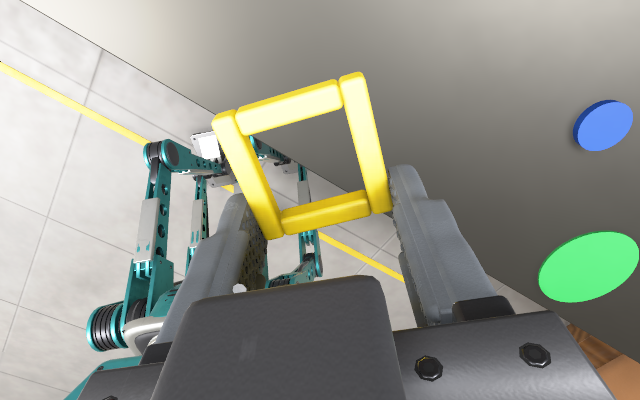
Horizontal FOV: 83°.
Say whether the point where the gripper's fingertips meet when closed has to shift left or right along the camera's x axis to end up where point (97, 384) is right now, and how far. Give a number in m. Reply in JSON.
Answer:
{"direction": "left", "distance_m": 0.047}

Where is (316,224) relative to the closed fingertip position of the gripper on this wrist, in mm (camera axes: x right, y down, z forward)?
(-3, 7, -7)

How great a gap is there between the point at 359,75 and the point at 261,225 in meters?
0.071

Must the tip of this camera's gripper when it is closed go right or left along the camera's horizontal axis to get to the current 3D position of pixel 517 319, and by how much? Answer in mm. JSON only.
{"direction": "right", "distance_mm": 35}

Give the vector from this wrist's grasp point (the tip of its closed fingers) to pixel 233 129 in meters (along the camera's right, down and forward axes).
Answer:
(-0.032, -0.028, -0.029)

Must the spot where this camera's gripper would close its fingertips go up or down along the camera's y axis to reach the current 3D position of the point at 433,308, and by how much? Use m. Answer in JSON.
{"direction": "down", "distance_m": 0.023}

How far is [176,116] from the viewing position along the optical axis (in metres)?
1.227

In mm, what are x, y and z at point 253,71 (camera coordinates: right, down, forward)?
(-59, -113, 321)

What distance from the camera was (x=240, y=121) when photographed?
127mm

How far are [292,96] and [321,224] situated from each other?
5.4cm

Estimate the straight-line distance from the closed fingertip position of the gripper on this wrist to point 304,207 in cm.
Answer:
1.0

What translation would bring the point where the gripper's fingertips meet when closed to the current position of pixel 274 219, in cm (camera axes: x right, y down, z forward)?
(-2.0, 0.5, -0.9)

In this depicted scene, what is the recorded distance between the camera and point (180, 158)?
0.886 m

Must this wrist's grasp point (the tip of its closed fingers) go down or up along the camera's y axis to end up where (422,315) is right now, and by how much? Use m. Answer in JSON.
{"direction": "down", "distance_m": 0.032}

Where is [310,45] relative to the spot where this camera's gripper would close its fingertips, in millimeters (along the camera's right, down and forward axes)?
(-10, -134, 152)

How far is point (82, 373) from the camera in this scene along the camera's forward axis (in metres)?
1.984

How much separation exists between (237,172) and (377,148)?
0.174 feet

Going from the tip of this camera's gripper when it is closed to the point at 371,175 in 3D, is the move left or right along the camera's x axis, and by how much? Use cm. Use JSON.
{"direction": "right", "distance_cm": 1.8}

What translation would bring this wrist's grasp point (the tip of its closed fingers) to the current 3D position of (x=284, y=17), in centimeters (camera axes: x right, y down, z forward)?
(-3.1, -15.2, 14.1)

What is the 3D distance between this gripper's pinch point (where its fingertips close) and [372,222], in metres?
1.324
